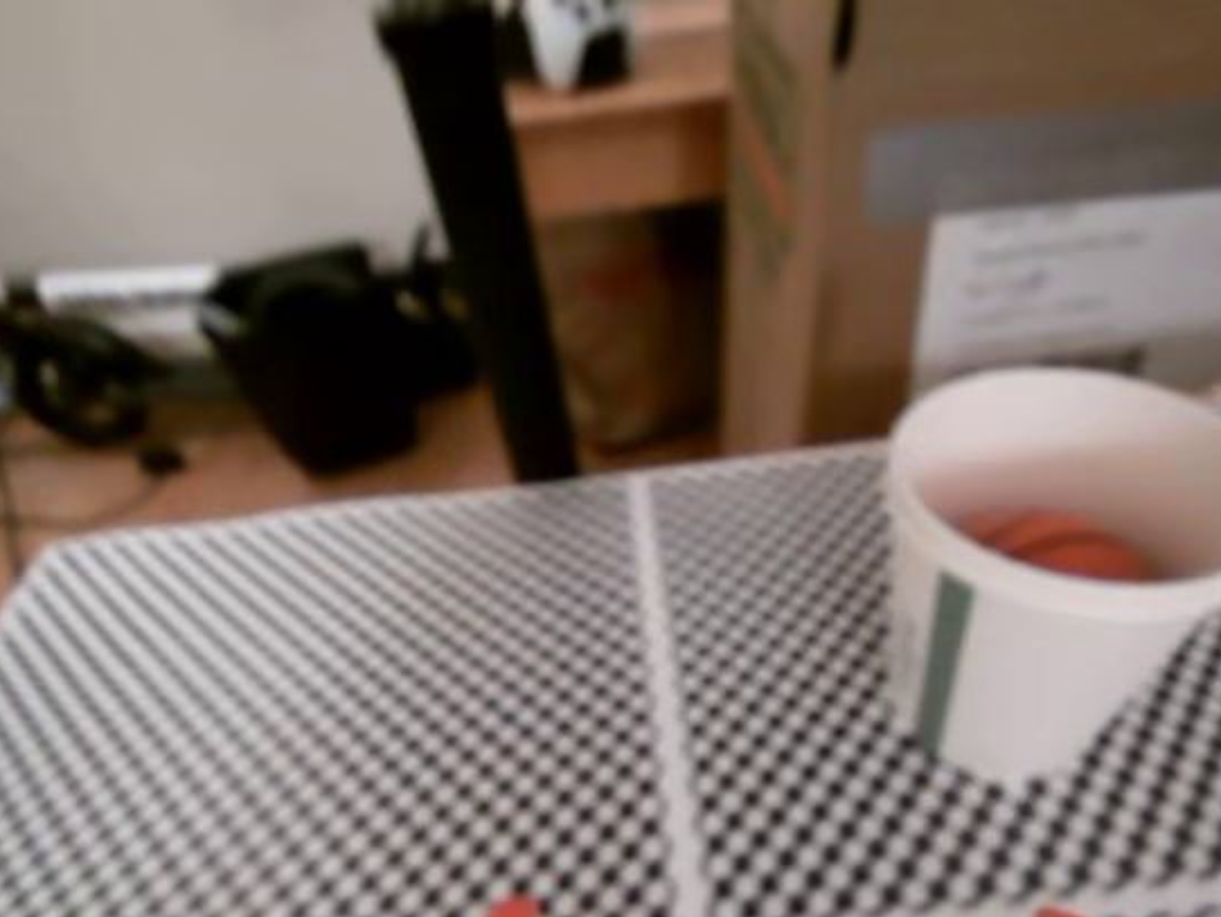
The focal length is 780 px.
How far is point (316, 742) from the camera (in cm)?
26.1
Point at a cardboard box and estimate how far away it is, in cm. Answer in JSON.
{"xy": [1041, 183], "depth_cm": 40.2}
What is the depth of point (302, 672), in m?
0.281
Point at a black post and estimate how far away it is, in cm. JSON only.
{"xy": [480, 251], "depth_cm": 29.9}
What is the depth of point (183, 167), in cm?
159.5
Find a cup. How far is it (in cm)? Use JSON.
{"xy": [1041, 654], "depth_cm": 20.0}
